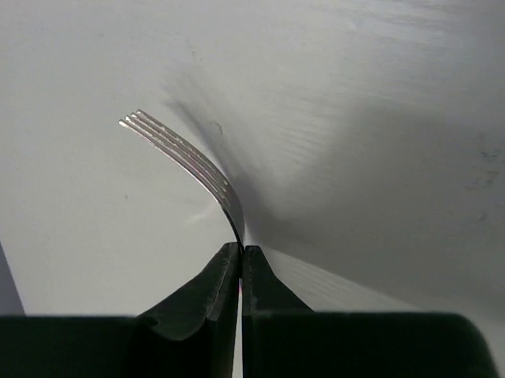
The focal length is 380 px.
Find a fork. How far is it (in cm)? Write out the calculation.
Position in the image: (161, 136)
Edge pixels: (135, 112), (244, 222)
Apparent span = √((244 − 135)² + (222 − 112)²) = 155 px
True span ≈ 6.2 cm
Distance from the camera = focal length × true span ÷ apparent span = 380 × 6.2 ÷ 155 = 15.2 cm
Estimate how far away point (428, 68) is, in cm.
10.1
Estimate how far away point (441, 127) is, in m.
0.106
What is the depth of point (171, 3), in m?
0.127
